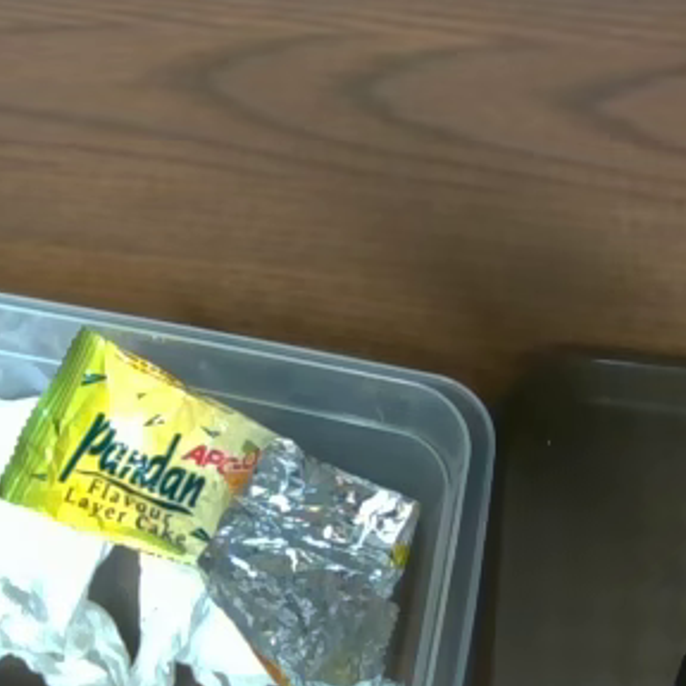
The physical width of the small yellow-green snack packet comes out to 0.064 m.
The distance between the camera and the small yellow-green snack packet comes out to 0.241 m.
